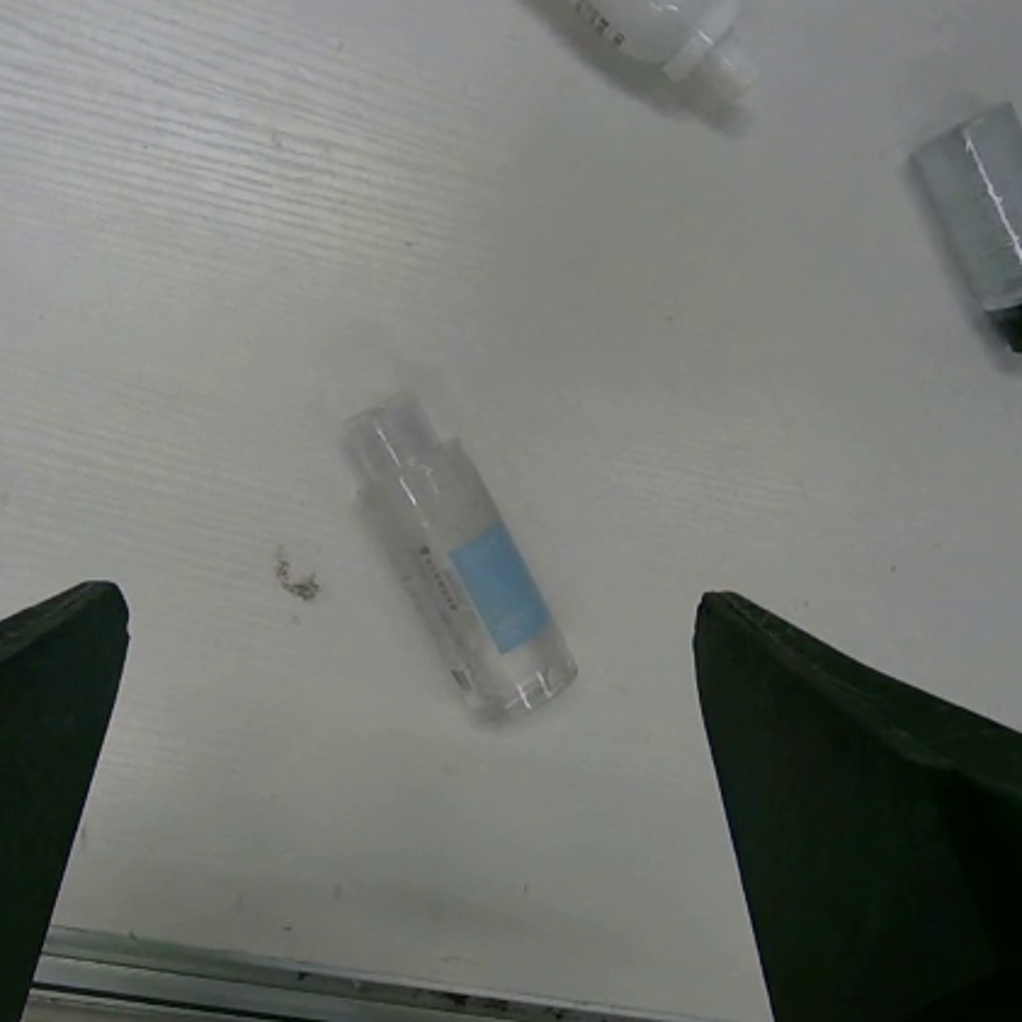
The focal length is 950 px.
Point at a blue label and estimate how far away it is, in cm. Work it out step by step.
Position in the image: (494, 574)
Edges: (476, 537), (527, 639)
Apparent size = √((527 - 476)² + (639 - 537)²) = 114 px
Physical size ≈ 3.8 cm
Distance from the camera = focal length · physical size / apparent size = 950 · 3.8 / 114 = 31.7 cm
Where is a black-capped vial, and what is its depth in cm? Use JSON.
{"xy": [979, 173], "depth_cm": 35.0}
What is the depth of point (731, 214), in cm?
36.1
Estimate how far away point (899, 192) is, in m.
0.37
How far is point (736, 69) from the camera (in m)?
0.33
